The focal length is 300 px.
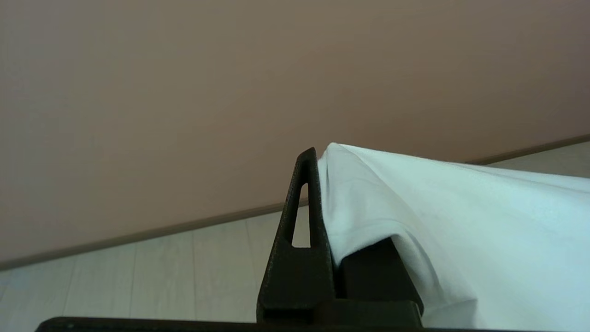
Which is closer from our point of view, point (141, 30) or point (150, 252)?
point (141, 30)

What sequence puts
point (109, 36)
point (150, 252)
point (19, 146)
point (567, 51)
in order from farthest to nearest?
point (150, 252)
point (567, 51)
point (19, 146)
point (109, 36)

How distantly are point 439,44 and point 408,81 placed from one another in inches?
4.38

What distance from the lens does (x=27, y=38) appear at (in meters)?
0.544

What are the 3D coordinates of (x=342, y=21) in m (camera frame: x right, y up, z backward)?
(0.102, 0.320, -0.644)

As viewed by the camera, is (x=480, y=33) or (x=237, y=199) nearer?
(x=480, y=33)

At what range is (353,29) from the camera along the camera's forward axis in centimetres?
66.2

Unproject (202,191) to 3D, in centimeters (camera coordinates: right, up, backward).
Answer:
(-29.3, -6.4, -95.2)

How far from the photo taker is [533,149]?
46.81 inches

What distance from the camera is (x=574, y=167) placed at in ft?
3.930

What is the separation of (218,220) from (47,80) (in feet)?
2.135

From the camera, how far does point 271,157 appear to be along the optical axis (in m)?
0.904

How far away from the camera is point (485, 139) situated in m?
1.072

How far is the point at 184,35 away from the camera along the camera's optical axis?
1.962ft

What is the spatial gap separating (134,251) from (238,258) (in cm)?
40.7

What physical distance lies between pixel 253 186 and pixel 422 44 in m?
0.627

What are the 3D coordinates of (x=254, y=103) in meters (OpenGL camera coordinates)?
(-0.102, 0.166, -0.749)

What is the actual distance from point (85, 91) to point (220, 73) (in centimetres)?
28.7

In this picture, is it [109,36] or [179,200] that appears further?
[179,200]

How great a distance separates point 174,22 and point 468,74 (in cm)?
76.2

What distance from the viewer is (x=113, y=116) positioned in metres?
0.693

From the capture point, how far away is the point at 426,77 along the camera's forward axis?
80.7cm

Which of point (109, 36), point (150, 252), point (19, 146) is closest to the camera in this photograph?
point (109, 36)
